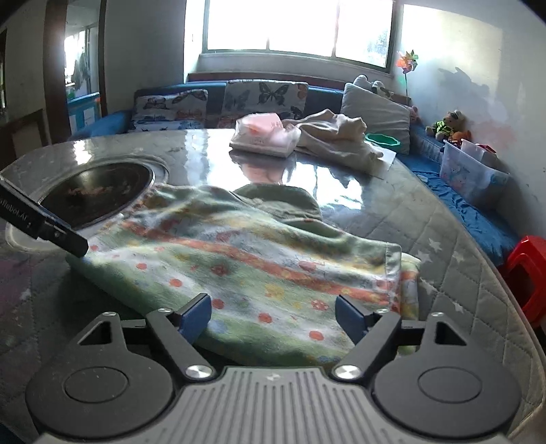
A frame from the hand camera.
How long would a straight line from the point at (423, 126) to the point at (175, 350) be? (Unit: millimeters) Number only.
2387
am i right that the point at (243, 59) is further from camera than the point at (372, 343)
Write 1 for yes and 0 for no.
1
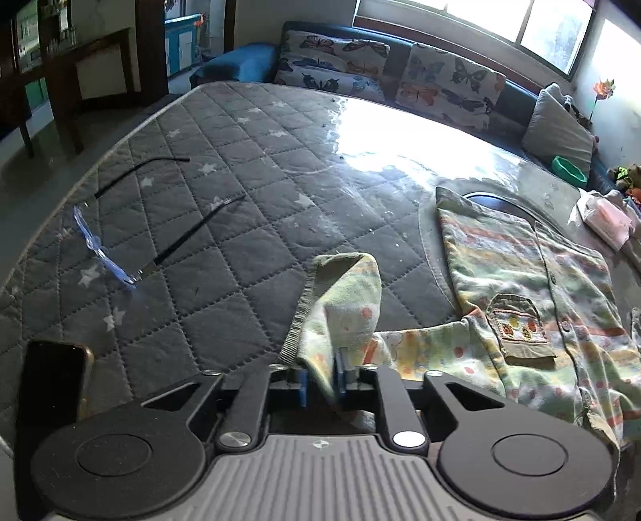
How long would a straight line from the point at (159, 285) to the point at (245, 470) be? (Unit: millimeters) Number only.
204
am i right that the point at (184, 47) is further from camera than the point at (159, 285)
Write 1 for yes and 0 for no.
1
